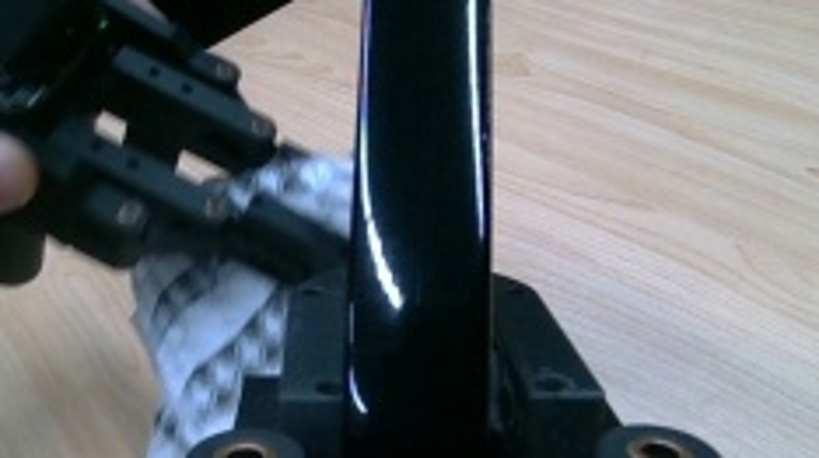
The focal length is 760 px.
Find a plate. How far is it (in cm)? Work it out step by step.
Position in the image: (418, 124)
Edges: (355, 253), (488, 253)
Size in pixels = 488 - 355 = 133 px
True size ~ 1.4 cm
Distance from the camera = focal length * true size / size in pixels = 760 * 1.4 / 133 = 8.0 cm
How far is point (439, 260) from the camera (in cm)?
7.9
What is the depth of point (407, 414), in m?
0.078
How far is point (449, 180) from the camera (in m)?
0.080
